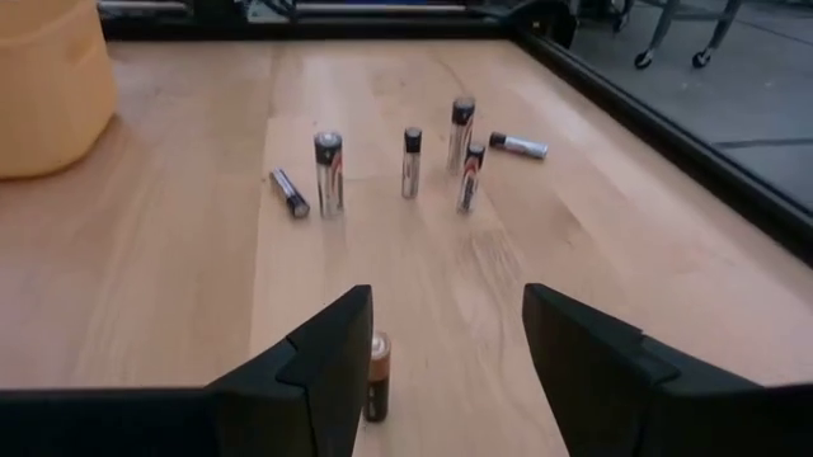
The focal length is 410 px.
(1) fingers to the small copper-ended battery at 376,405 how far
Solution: 58 mm
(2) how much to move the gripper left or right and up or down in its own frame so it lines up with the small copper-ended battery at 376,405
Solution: left 22 mm and down 52 mm
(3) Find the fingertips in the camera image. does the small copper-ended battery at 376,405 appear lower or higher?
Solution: lower
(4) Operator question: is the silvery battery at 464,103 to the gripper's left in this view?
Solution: no
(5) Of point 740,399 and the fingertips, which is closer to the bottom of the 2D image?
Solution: point 740,399
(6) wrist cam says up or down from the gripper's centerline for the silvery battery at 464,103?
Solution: up
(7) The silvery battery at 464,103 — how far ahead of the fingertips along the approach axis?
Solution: 168 mm
